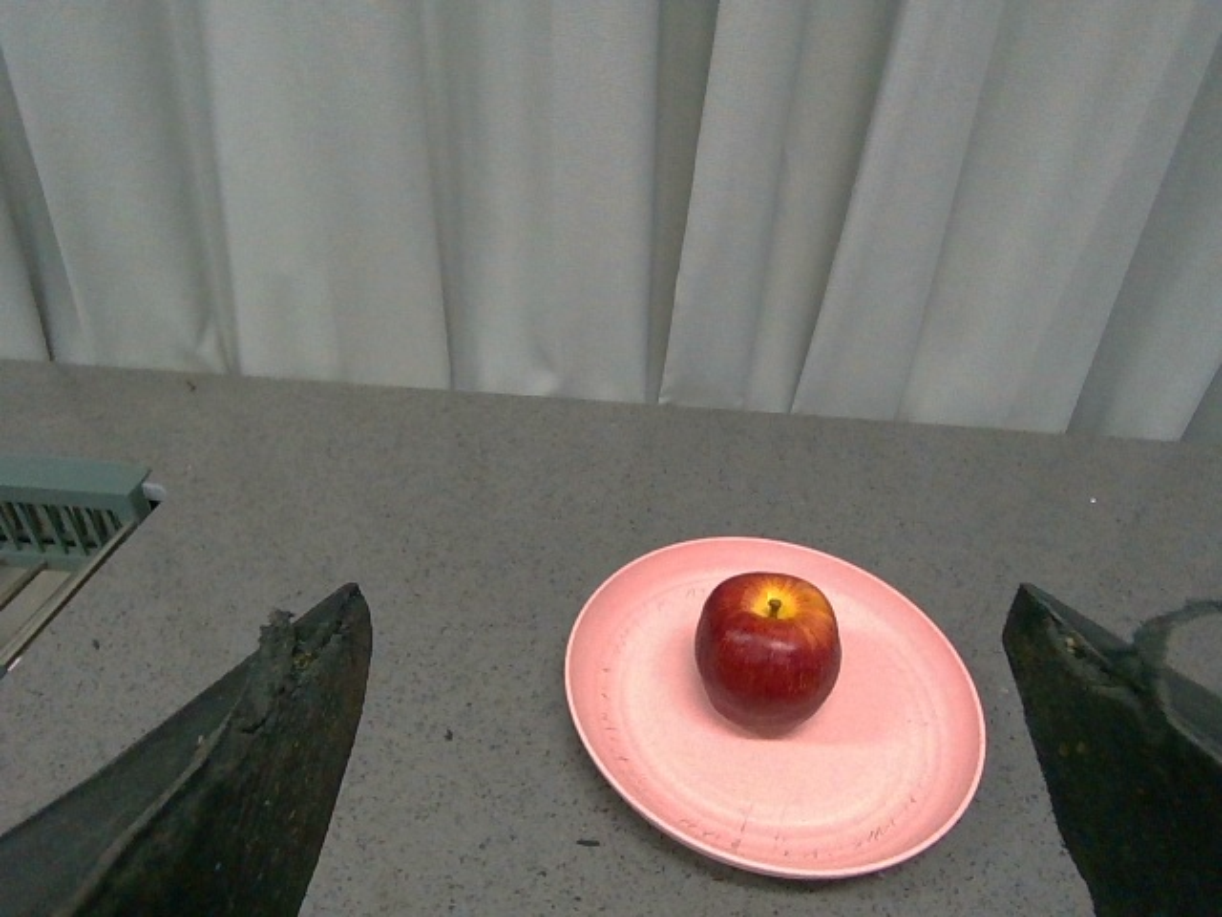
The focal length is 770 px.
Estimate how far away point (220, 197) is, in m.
0.647
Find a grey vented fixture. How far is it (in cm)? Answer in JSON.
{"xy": [56, 514], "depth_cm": 60.4}
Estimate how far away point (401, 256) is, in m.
0.668
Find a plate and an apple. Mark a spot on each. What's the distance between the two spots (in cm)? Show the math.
Plate: at (898, 767), depth ≈ 39.9 cm
Apple: at (770, 652), depth ≈ 37.8 cm
Gap across the image ≈ 9.8 cm
Depth gap = 39.9 - 37.8 = 2.1 cm
Distance = √(gap across the image² + depth gap²) = √(9.8² + 2.1²) = 10.0 cm
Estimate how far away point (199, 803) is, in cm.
6.4
